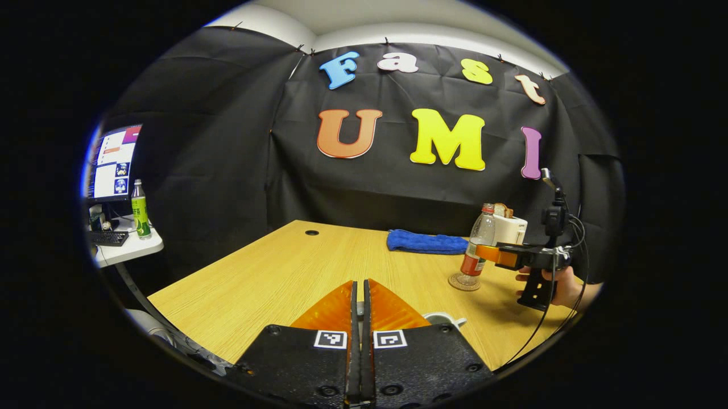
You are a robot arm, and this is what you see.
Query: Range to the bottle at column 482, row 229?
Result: ~327 millimeters
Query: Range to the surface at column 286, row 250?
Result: ~479 millimeters
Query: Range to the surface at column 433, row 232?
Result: ~749 millimeters
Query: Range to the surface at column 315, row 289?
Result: ~320 millimeters
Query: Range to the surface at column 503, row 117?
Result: ~573 millimeters
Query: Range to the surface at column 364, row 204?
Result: ~786 millimeters
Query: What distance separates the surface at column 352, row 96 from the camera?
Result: ~779 millimeters
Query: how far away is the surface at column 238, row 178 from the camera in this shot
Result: ~715 millimeters
